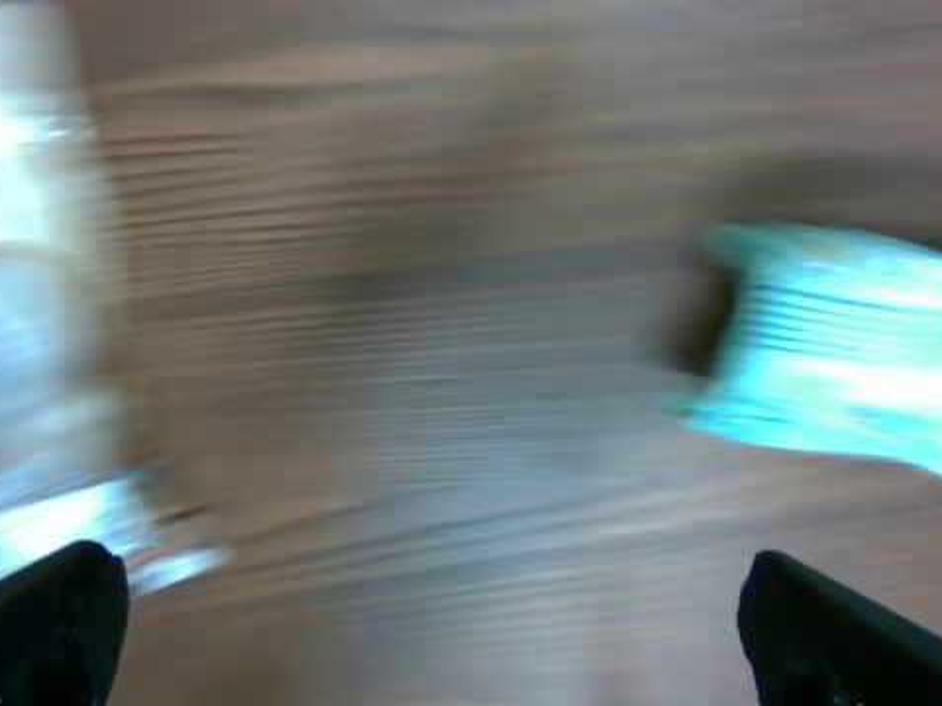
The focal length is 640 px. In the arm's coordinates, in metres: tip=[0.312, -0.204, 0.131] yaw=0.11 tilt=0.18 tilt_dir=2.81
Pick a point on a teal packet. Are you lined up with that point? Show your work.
Teal packet: pixel (886, 359)
Going straight down, the gripper lands at: (489, 304)
Gap right in the image ≈ 0.121 m
Gap up in the image ≈ -0.004 m
Image right, in the arm's axes = (cos(yaw), sin(yaw)) = (cos(0.11), sin(0.11)) = (0.994, 0.110)
Image up, in the arm's axes = (-sin(yaw), cos(yaw)) = (-0.110, 0.994)
Move = gap right * image right + gap up * image up = 0.121 * (0.994, 0.110) + (-0.004) * (-0.110, 0.994) = (0.121, 0.009) m
Target = tip + move = (0.312, -0.204) + (0.121, 0.009) = (0.433, -0.195) m
Distance to move = sqrt(0.121^2 + 0.009^2) = 0.121 m
Lined up (within 0.02 m)? 0.121 >= 0.02, so no
